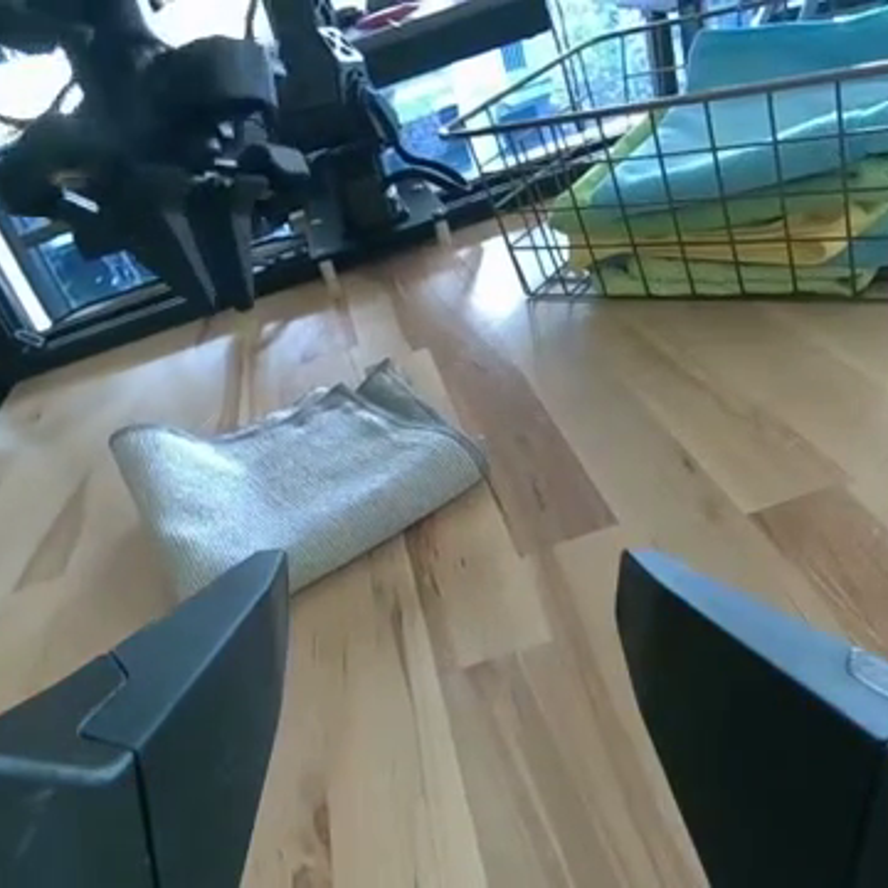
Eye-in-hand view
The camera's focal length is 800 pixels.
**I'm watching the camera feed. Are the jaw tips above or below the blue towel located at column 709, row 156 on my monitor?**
The jaw tips appear below the blue towel located at column 709, row 156 in the image.

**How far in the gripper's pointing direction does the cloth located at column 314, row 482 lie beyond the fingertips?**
Estimated 26.7 centimetres.

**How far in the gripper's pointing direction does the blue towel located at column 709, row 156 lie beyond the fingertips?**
Estimated 36.0 centimetres.

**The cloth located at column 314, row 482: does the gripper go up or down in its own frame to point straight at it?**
Move the gripper down.

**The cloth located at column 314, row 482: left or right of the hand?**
Left, I think.

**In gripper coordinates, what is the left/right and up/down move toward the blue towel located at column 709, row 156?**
Move 15.9 centimetres right and 5.3 centimetres up.

